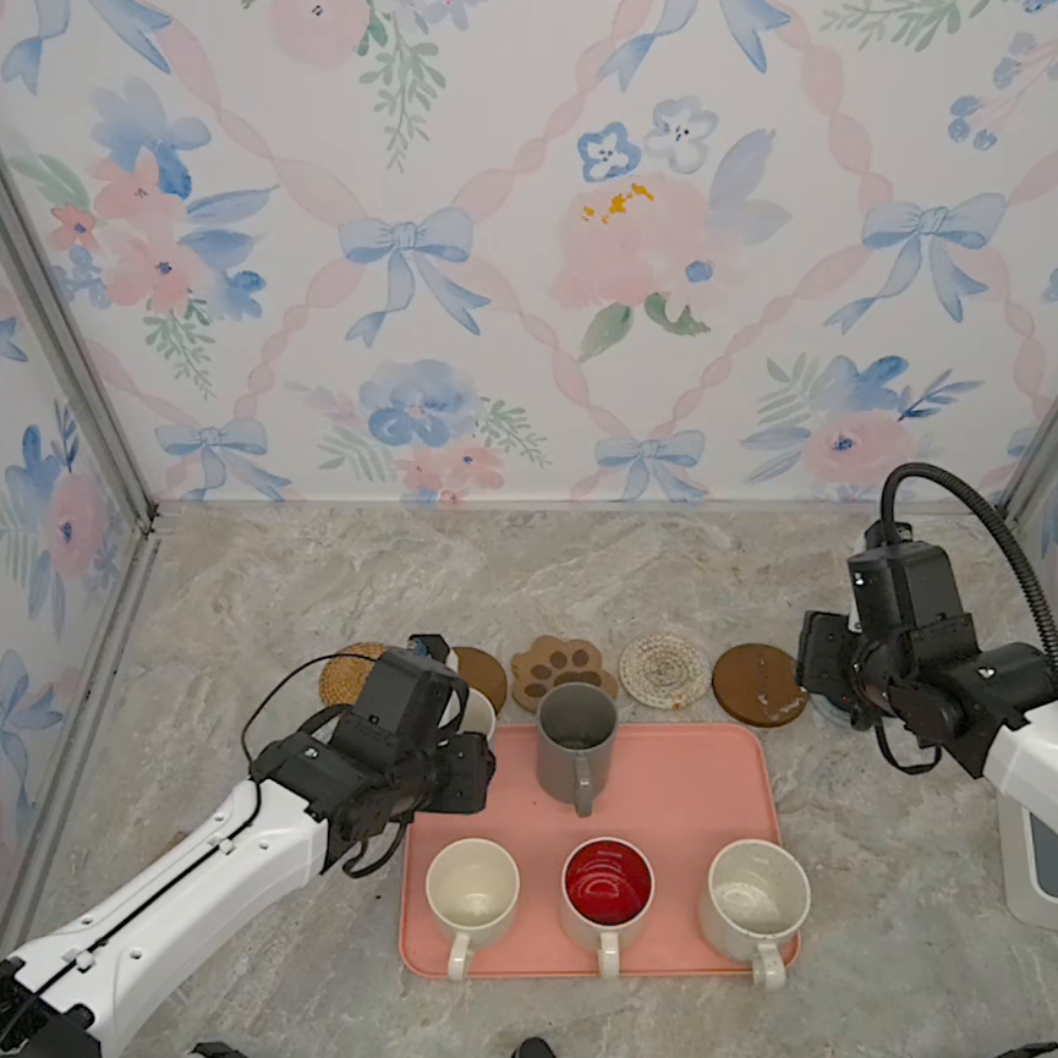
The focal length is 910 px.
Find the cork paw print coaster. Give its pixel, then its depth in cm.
(538, 669), 106.3 cm
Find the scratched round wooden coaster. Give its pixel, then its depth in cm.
(756, 683), 105.0 cm
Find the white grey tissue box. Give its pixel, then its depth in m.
(1036, 864), 0.859 m
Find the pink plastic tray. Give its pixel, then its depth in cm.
(680, 795), 95.9 cm
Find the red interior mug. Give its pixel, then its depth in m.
(609, 883), 0.883 m
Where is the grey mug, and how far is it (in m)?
(577, 722), 0.909 m
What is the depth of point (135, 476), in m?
1.21
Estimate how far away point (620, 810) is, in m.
0.96
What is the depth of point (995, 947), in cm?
86.8
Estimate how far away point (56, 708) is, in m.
1.07
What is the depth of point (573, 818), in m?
0.91
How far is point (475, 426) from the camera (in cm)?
117.3
